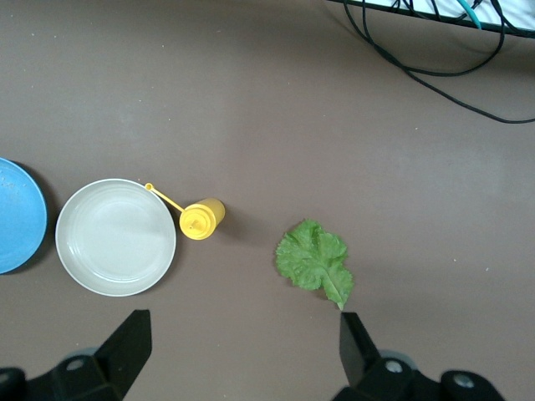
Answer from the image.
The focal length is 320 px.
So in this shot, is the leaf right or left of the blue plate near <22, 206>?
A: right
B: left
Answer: A
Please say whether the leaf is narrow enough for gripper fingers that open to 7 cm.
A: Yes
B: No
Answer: B
